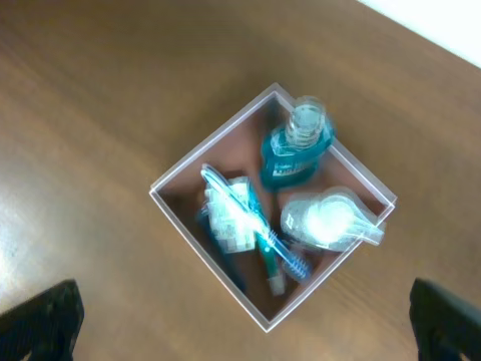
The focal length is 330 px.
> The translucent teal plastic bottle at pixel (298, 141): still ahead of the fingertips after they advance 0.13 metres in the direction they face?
yes
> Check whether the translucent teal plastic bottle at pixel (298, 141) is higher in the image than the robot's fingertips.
yes
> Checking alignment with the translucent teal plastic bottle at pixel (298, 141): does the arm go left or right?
right
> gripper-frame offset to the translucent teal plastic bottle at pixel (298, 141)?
right by 0.054 metres / down by 0.023 metres / forward by 0.218 metres
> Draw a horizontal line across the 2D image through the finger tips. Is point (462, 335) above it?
no
